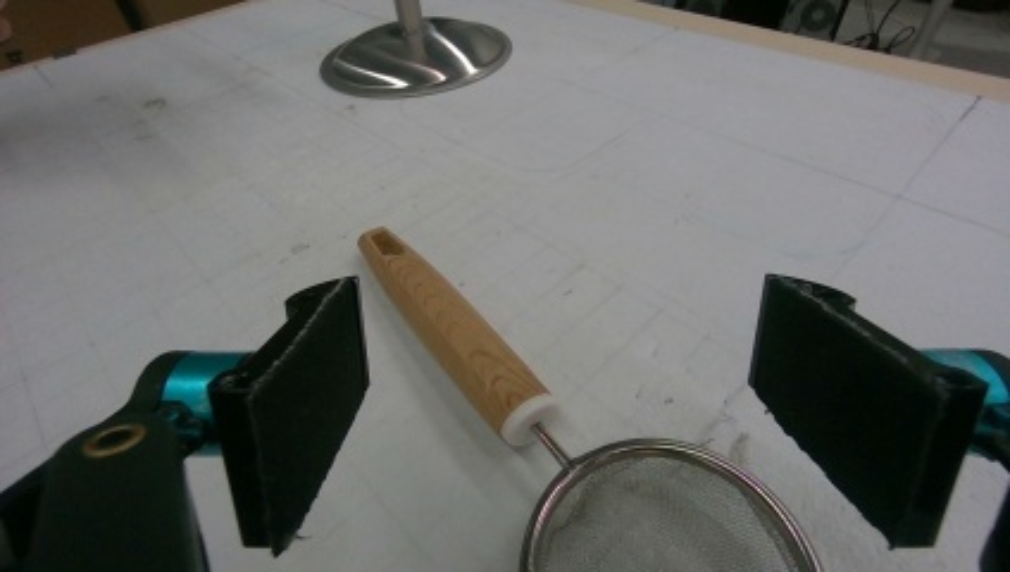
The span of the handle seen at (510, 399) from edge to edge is 1.9 centimetres.
